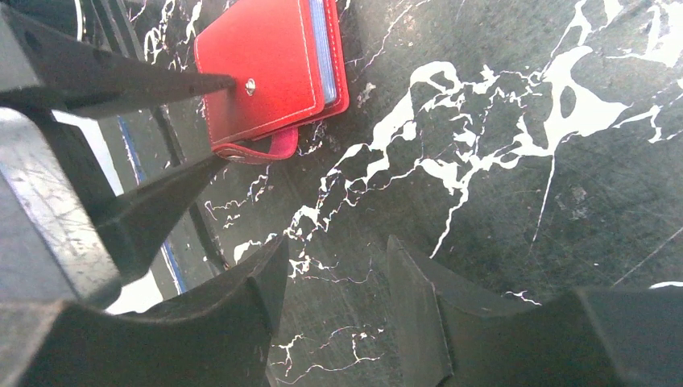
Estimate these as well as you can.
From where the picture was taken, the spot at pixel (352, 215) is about 18.2 cm away.
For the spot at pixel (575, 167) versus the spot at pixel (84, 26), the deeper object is the spot at pixel (84, 26).
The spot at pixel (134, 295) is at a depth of 43.3 cm.
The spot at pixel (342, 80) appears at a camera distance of 16.7 cm.
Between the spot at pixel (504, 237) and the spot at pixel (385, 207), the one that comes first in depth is the spot at pixel (504, 237).
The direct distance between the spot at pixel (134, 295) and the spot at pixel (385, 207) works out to 40.3 cm.
